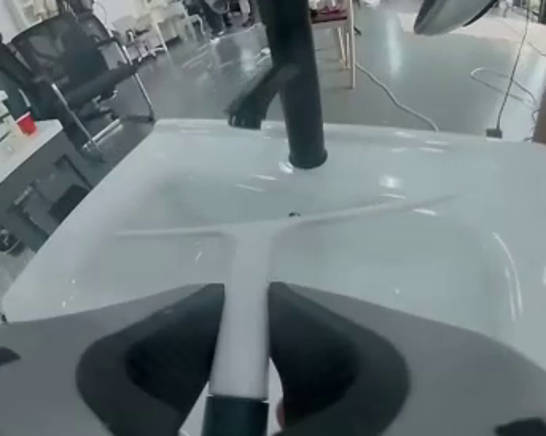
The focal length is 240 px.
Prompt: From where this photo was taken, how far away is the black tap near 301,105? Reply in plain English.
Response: 0.215 m, roughly.

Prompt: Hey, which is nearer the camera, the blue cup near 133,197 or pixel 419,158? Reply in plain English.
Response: I can't see the blue cup here.

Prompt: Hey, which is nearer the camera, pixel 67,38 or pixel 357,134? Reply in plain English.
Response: I'd say pixel 357,134.

